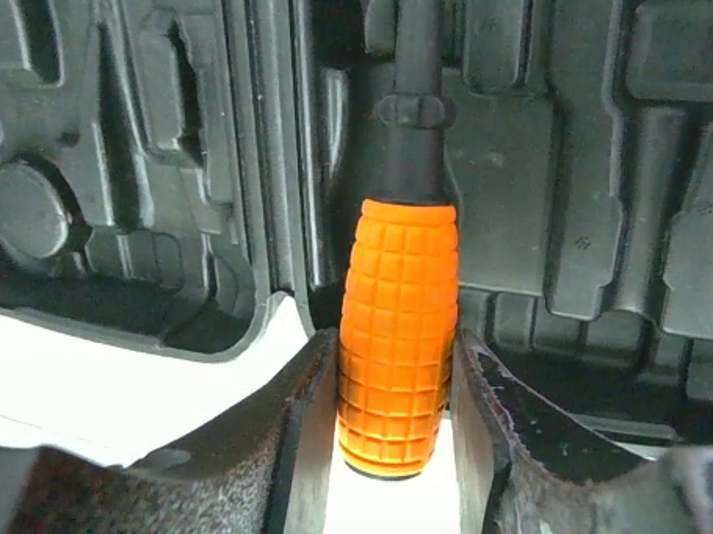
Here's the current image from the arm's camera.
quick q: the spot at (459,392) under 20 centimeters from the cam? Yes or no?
yes
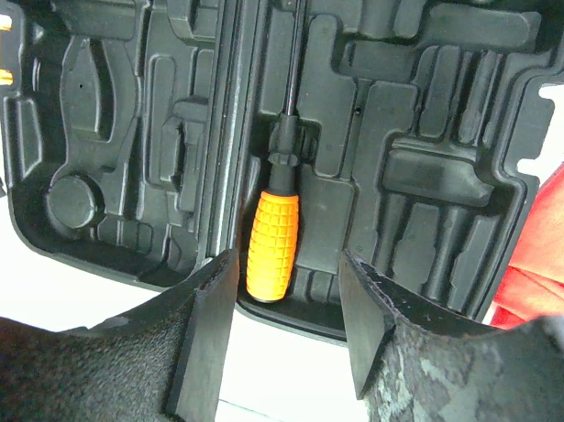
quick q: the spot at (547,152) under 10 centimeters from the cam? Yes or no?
no
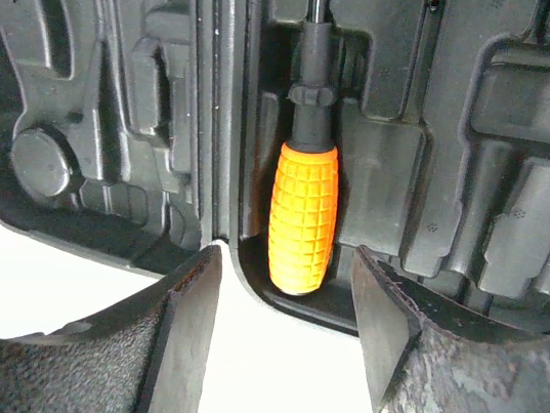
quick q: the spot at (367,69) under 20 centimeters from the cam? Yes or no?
yes
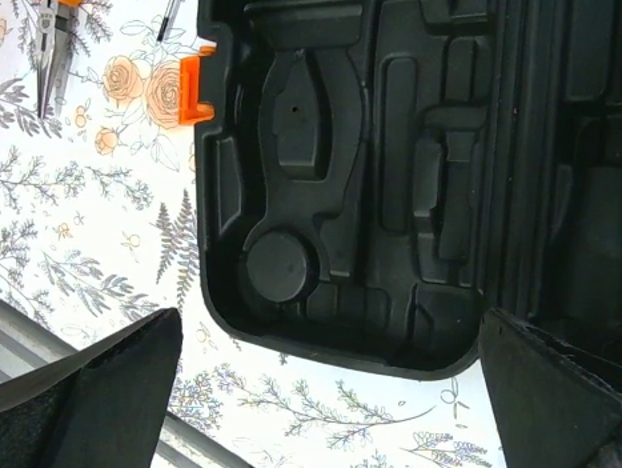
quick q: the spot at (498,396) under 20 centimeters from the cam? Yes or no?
yes
